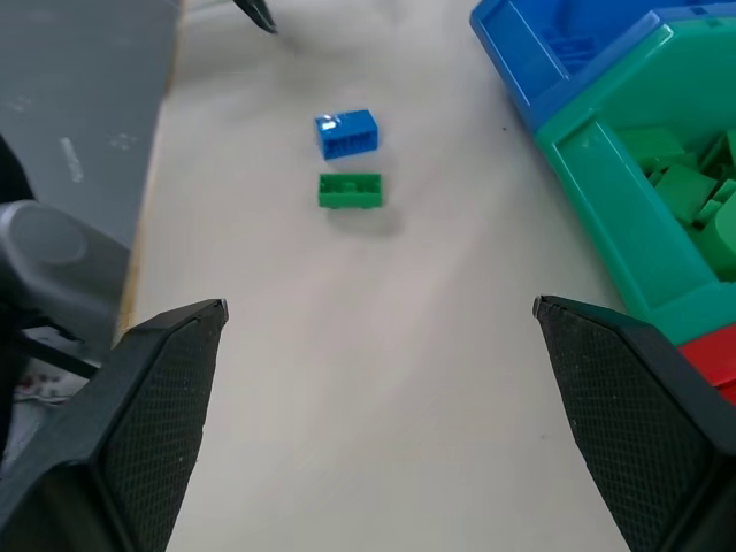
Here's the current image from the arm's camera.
true length of the blue block at (x=346, y=132): 32 mm
gripper opening for the blue block at (x=346, y=132): 22 mm
Euclidean the blue block at (x=346, y=132)–the blue bin at (x=568, y=52): 149 mm
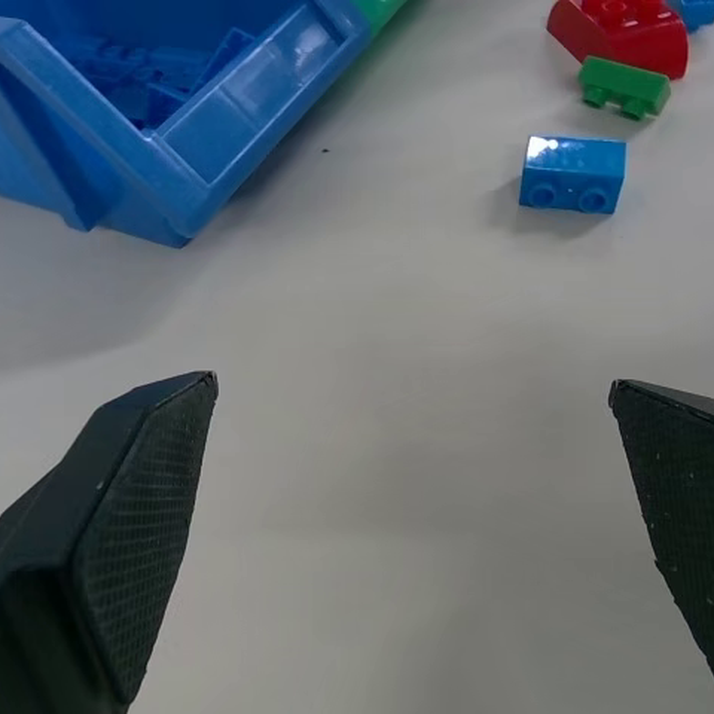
Euclidean the blue block at (x=573, y=174)–the blue bin at (x=84, y=104): 149 mm
